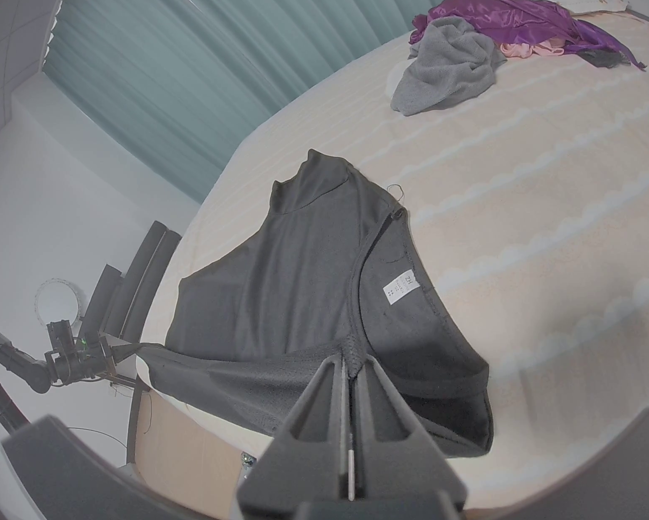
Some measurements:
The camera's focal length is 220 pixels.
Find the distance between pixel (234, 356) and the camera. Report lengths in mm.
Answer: 281 mm.
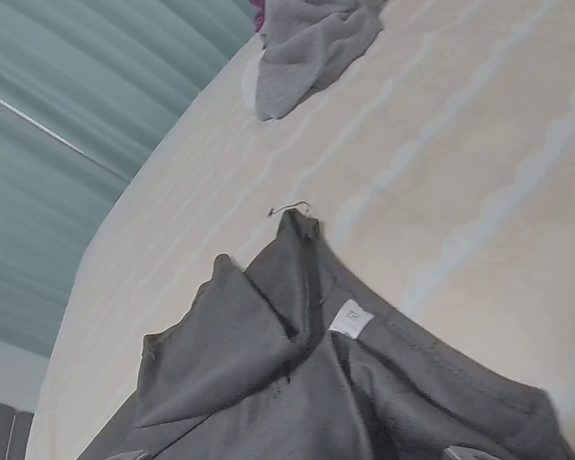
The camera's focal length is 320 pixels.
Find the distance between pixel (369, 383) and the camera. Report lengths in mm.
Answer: 129 mm.
